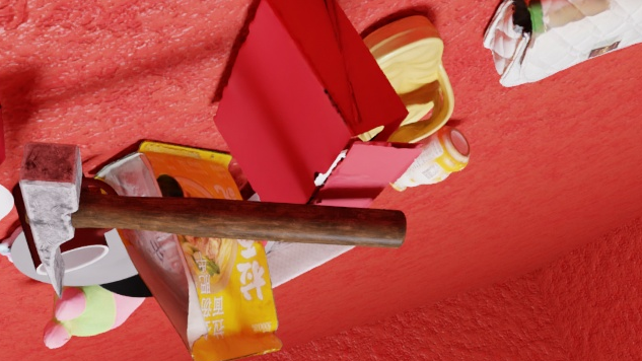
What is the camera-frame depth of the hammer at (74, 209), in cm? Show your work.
Edge pixels: (20, 168), (400, 246)
Actual span across the view ≈ 32.1 cm
Span in pixels = √((400 − 20)² + (246 − 168)²) = 388 px
Focal length ≈ 930 px
Distance from the camera = focal length × actual span / span in pixels = 930 × 32.1 / 388 = 76.9 cm
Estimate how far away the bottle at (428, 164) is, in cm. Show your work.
Edge pixels: (393, 188), (464, 136)
Actual span across the view ≈ 11.4 cm
Span in pixels = √((464 − 393)² + (188 − 136)²) = 88 px
Distance from the camera = focal length × actual span / span in pixels = 930 × 11.4 / 88 = 120.5 cm
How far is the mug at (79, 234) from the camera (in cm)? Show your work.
Edge pixels: (12, 192), (116, 192)
Actual span across the view ≈ 10.0 cm
Span in pixels = 116 − 12 = 104 px
Distance from the camera = focal length × actual span / span in pixels = 930 × 10.0 / 104 = 89.4 cm
